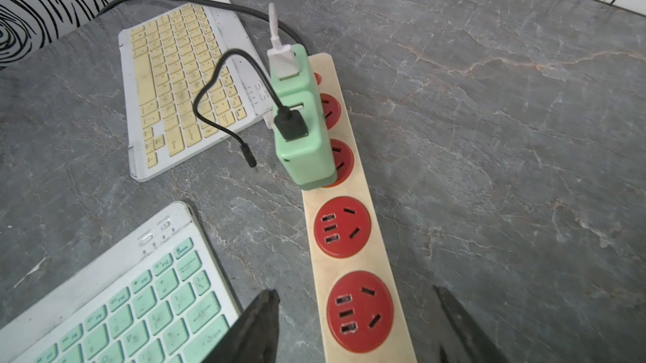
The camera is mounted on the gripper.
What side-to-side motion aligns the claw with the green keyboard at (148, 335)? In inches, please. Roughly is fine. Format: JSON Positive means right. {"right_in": -5}
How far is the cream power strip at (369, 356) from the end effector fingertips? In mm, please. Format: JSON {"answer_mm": 61}
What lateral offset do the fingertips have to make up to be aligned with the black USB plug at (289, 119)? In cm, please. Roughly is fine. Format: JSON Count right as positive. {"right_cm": -3}
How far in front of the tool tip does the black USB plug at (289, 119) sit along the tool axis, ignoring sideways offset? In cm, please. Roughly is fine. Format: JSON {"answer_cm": 6}
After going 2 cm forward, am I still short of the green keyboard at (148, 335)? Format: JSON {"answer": true}
